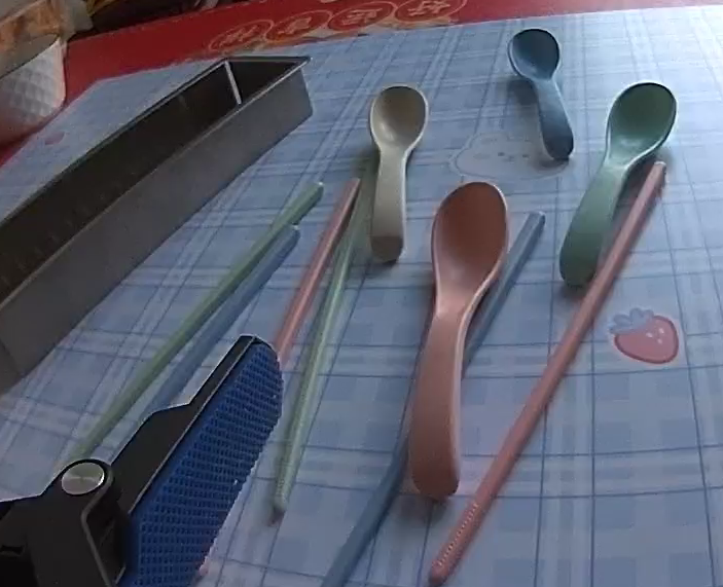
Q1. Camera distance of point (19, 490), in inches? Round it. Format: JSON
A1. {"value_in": 10}

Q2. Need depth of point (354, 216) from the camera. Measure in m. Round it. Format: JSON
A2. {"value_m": 0.32}

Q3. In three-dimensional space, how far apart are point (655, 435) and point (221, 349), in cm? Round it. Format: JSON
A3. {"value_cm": 18}

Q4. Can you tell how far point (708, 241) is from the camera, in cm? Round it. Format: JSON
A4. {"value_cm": 24}

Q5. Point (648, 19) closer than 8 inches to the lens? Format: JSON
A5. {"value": false}

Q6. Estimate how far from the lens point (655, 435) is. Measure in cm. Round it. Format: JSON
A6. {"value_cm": 19}

